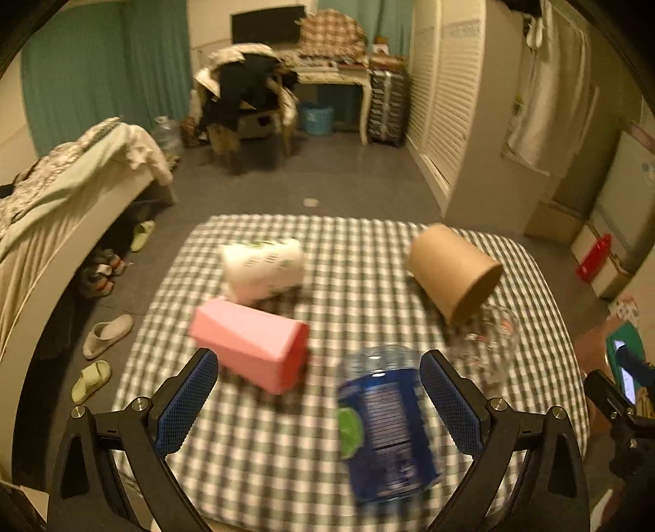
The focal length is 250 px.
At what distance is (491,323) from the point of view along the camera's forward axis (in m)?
0.26

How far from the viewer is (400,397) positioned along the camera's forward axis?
0.482 ft

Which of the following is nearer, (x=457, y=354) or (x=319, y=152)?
(x=457, y=354)

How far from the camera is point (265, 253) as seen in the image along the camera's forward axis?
0.805 ft

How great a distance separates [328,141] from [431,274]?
2217 millimetres

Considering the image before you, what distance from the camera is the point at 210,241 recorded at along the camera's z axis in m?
0.35

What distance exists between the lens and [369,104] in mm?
1739

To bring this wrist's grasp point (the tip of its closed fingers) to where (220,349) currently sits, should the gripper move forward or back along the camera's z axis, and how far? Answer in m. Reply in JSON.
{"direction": "forward", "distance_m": 0.062}

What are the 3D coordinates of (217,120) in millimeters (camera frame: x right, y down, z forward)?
(-649, -1030, 1287)

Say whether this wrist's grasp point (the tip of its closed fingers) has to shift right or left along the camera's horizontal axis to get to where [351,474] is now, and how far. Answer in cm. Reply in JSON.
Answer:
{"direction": "right", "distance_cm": 2.3}

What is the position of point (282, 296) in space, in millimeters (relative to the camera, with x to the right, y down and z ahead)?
(-41, 19, 284)

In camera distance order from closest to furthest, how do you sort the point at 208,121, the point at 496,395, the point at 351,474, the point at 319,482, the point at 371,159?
1. the point at 351,474
2. the point at 319,482
3. the point at 496,395
4. the point at 208,121
5. the point at 371,159

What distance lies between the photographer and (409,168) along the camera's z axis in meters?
1.71

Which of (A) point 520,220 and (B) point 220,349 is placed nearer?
(B) point 220,349

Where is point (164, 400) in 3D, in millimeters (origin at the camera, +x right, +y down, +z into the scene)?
(-51, 40, 66)

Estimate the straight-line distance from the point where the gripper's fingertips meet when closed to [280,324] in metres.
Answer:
0.07

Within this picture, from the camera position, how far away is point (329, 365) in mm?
231

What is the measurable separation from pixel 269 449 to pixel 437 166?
1810 mm

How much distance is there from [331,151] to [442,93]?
1.02m

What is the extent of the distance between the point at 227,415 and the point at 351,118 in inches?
103.59

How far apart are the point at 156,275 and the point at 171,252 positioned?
152 mm

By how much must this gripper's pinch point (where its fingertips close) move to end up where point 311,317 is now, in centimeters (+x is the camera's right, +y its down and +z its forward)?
(-0.7, 0.5, 13.7)

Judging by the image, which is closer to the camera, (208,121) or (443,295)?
(443,295)

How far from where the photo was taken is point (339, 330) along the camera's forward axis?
0.840 feet

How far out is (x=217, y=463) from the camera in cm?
16.2

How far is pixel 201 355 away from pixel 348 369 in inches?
4.29

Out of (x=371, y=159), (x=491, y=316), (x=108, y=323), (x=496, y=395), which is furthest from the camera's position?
(x=371, y=159)
